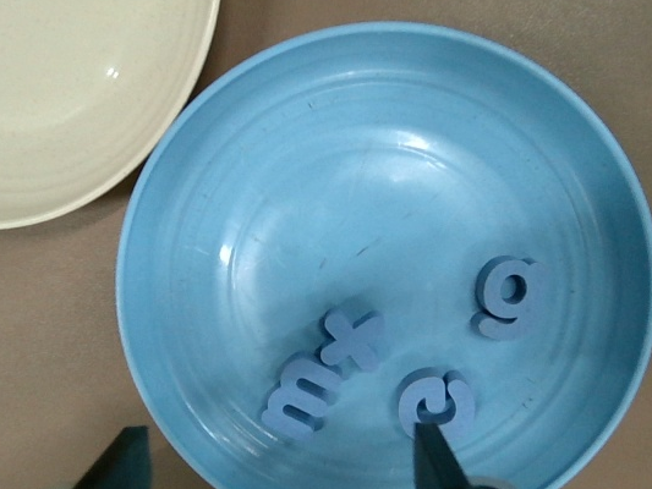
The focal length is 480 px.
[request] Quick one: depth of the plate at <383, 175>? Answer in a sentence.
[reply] The estimated depth of the plate at <383, 175> from the camera is 19.2 centimeters.
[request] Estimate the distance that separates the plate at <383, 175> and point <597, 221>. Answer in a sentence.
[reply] distance from the plate at <383, 175> to point <597, 221> is roughly 8.1 centimeters
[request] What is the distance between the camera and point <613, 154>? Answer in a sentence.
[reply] The z-distance from the camera to point <613, 154> is 16.4 centimeters.
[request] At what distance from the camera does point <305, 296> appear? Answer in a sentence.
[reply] The distance between the camera and point <305, 296> comes out to 20.2 centimeters.
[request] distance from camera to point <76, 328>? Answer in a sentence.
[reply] The photo places point <76, 328> at a depth of 21.4 centimeters.
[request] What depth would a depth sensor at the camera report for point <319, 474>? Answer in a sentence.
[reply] The photo places point <319, 474> at a depth of 20.2 centimeters.
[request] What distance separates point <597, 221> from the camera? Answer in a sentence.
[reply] The distance between the camera and point <597, 221> comes out to 17.8 centimeters.
